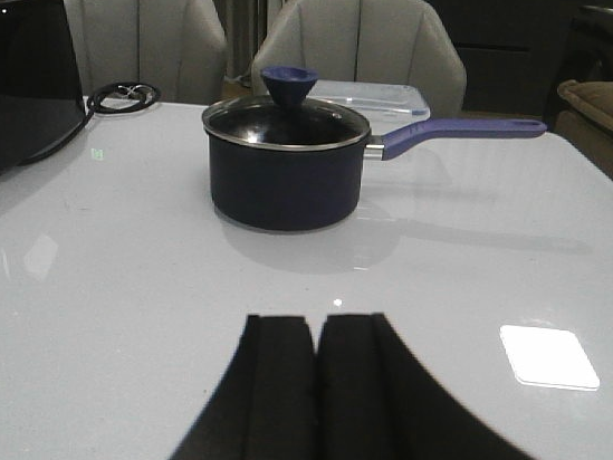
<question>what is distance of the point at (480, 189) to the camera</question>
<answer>Approximately 67.1 centimetres.</answer>
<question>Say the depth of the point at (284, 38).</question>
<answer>Approximately 124.7 centimetres.</answer>
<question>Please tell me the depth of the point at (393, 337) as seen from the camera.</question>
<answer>Approximately 10.5 centimetres.</answer>
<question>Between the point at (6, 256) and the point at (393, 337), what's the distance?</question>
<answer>Approximately 45.8 centimetres.</answer>
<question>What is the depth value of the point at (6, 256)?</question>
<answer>Approximately 47.4 centimetres.</answer>
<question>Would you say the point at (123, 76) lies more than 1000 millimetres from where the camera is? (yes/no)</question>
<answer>Yes.</answer>
